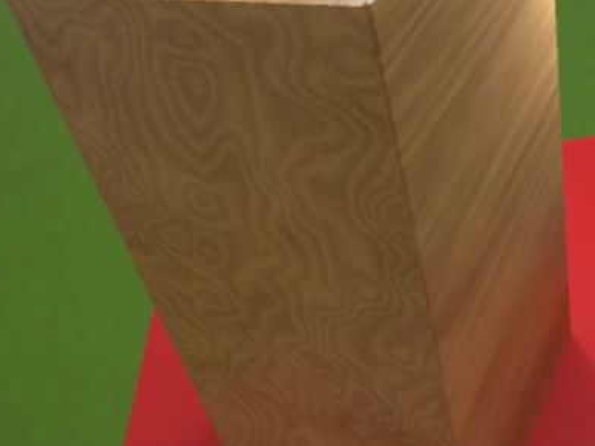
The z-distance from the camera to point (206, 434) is 1023 mm.
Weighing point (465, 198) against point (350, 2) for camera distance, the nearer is point (350, 2).
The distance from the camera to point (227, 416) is 846 mm.
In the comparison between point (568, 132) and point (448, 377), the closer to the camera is point (448, 377).
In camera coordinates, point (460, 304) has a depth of 660 mm.
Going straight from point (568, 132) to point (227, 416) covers 1867 mm.
